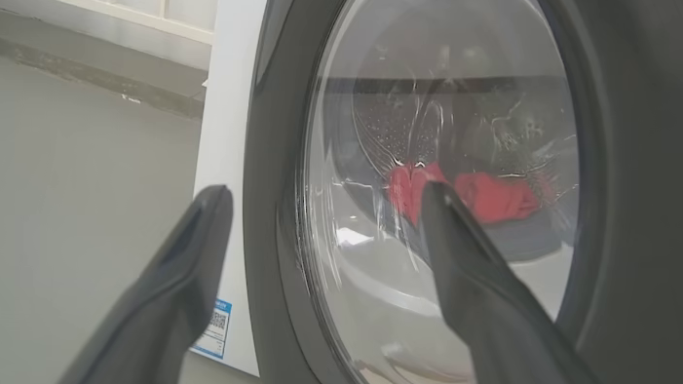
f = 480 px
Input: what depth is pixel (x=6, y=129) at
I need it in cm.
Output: 101.2 centimeters.
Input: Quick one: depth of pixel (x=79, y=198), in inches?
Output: 35.1 inches.
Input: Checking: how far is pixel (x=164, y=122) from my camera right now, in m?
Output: 1.171 meters.
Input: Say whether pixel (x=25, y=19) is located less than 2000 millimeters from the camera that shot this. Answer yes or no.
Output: Yes.
